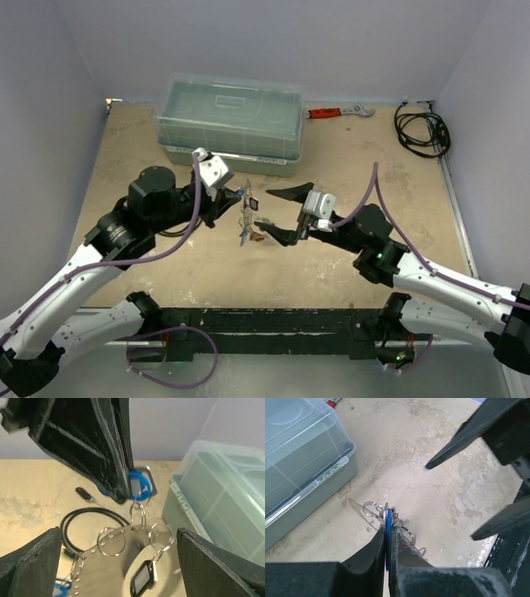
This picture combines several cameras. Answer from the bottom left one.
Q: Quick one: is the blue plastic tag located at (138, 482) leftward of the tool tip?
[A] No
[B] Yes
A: A
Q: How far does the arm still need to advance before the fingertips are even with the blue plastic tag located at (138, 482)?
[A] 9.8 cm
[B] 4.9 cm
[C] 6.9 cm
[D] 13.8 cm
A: B
